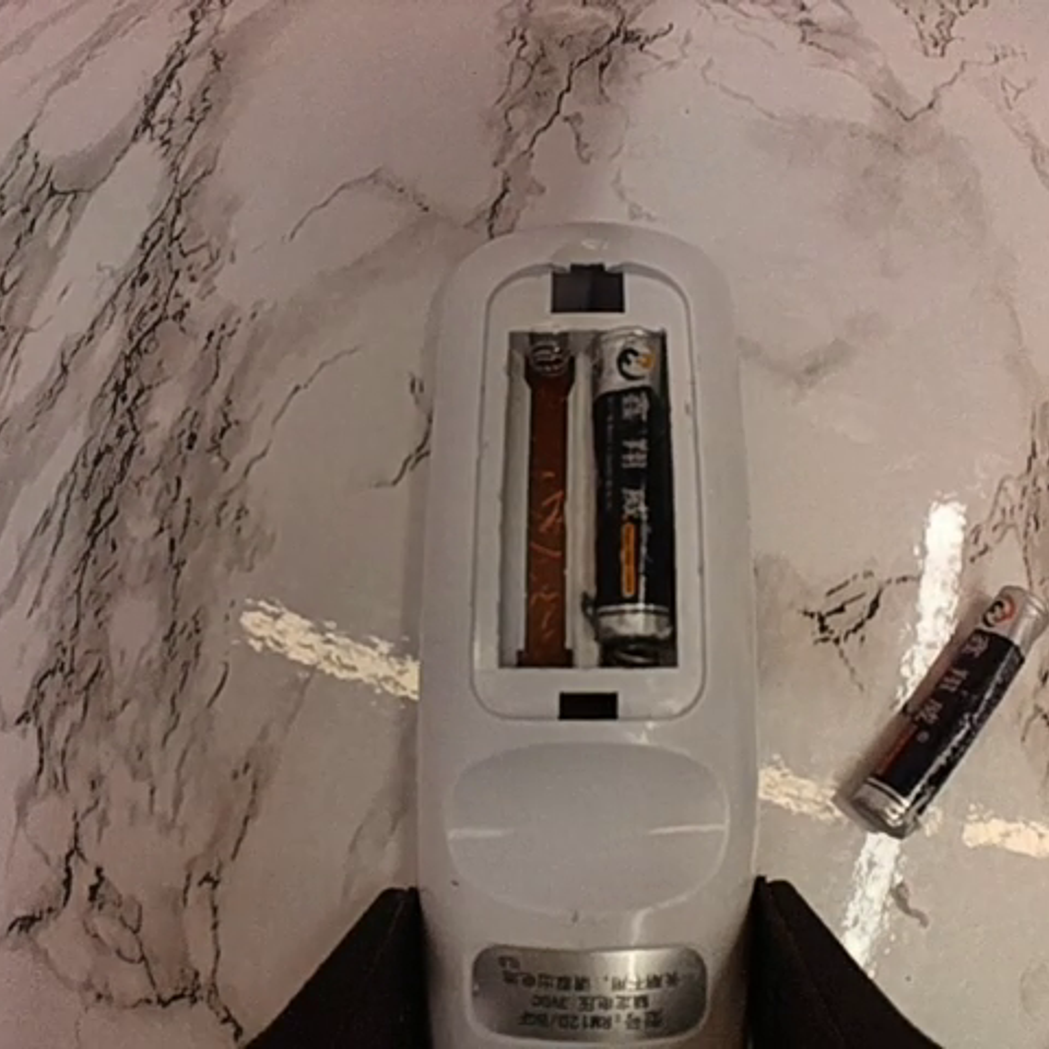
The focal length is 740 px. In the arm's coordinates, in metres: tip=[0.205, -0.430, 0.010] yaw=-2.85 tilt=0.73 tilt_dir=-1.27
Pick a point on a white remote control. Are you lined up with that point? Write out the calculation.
White remote control: pixel (584, 724)
Going straight down, the gripper lands at: (585, 923)
Gap right in the image ≈ 0.000 m
Gap up in the image ≈ 0.028 m
Image right, in the arm's axes = (cos(yaw), sin(yaw)) = (cos(-2.85), sin(-2.85)) = (-0.958, -0.287)
Image up, in the arm's axes = (-sin(yaw), cos(yaw)) = (0.287, -0.958)
Move = gap right * image right + gap up * image up = 0.000 * (-0.958, -0.287) + 0.028 * (0.287, -0.958) = (0.008, -0.027) m
Target = tip + move = (0.205, -0.430) + (0.008, -0.027) = (0.213, -0.457) m
Distance to move = sqrt(0.008^2 + (-0.027)^2) = 0.028 m
Lined up (within 0.02 m)? 0.028 >= 0.02, so no
